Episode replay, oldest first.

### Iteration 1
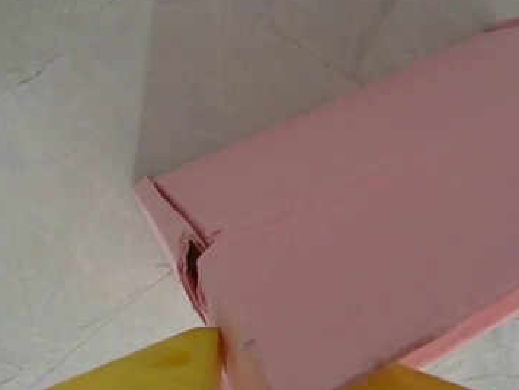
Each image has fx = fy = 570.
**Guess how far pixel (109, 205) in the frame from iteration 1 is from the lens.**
19.1 cm.


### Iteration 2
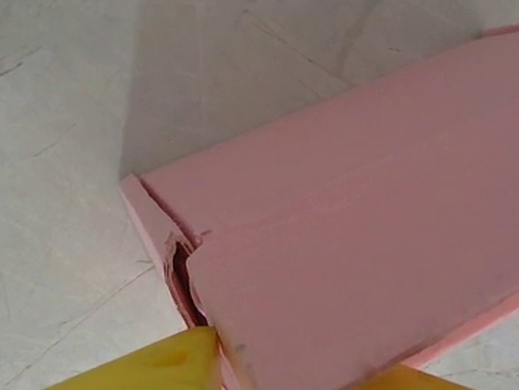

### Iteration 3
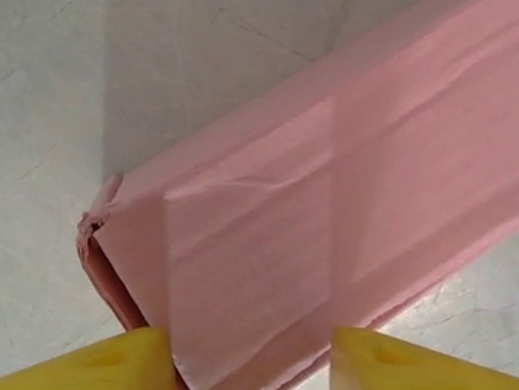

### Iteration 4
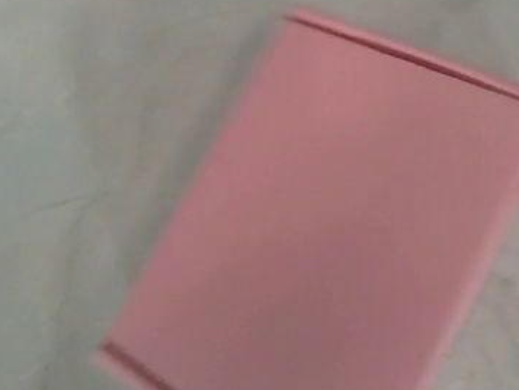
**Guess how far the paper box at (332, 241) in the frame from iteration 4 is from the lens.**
19.3 cm.

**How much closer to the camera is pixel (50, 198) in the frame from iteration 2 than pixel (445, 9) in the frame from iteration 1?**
3.1 cm.

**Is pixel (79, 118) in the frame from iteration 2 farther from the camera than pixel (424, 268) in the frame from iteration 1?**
Yes.

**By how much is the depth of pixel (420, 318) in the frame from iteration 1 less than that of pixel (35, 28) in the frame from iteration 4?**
23.1 cm.

